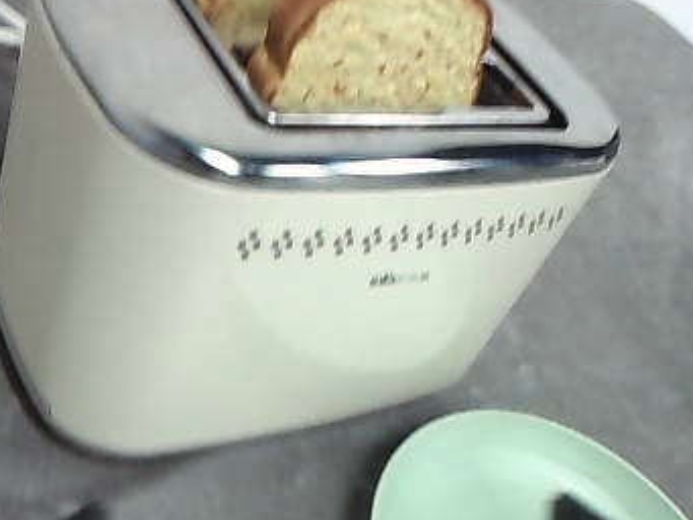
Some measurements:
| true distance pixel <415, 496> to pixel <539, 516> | 3.0 inches |
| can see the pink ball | NO |
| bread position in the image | <376, 31> |
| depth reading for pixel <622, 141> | 34.8 inches |
